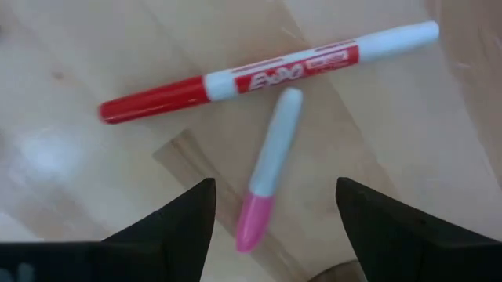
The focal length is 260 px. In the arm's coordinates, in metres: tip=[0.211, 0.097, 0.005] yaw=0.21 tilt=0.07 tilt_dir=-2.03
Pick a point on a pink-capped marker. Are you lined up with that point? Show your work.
Pink-capped marker: at (271, 168)
Where the gripper would land: (275, 172)
Offset right in the picture: about -0.002 m
Offset up in the picture: about 0.002 m
Picture right, in the arm's axes = (cos(yaw), sin(yaw)) = (cos(0.21), sin(0.21)) = (0.978, 0.208)
Picture up, in the arm's axes = (-sin(yaw), cos(yaw)) = (-0.208, 0.978)
Move = offset right * picture right + offset up * picture up = -0.002 * (0.978, 0.208) + 0.002 * (-0.208, 0.978) = (-0.002, 0.002) m
New position = tip + move = (0.211, 0.097) + (-0.002, 0.002) = (0.209, 0.099) m
Length of the move = sqrt((-0.002)^2 + 0.002^2) = 0.003 m
Lined up (within 0.02 m)? 0.003 < 0.02, so yes
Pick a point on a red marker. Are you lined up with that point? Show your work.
Red marker: at (236, 81)
Where the gripper would land: (275, 172)
Offset right in the picture: about -0.017 m
Offset up in the picture: about 0.042 m
Picture right, in the arm's axes = (cos(yaw), sin(yaw)) = (cos(0.21), sin(0.21)) = (0.978, 0.208)
Picture up, in the arm's axes = (-sin(yaw), cos(yaw)) = (-0.208, 0.978)
Move = offset right * picture right + offset up * picture up = -0.017 * (0.978, 0.208) + 0.042 * (-0.208, 0.978) = (-0.025, 0.038) m
New position = tip + move = (0.211, 0.097) + (-0.025, 0.038) = (0.186, 0.135) m
Length of the move = sqrt((-0.025)^2 + 0.038^2) = 0.045 m
Lined up (within 0.02 m)? 0.045 >= 0.02, so no
